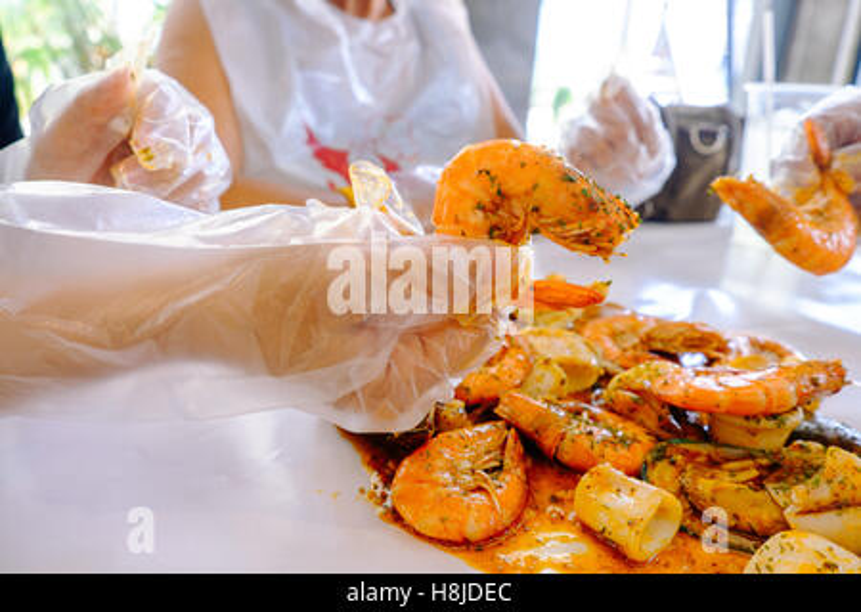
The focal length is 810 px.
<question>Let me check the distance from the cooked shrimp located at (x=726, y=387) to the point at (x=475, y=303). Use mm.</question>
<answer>approx. 122 mm</answer>
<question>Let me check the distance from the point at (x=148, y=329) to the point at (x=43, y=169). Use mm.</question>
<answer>approx. 139 mm</answer>
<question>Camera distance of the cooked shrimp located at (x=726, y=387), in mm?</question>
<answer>approx. 368 mm</answer>
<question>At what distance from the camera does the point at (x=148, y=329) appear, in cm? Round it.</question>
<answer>approx. 33 cm</answer>
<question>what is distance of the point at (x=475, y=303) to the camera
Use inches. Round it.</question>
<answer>approx. 14 in</answer>
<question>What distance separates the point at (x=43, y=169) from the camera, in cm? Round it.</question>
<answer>approx. 41 cm</answer>
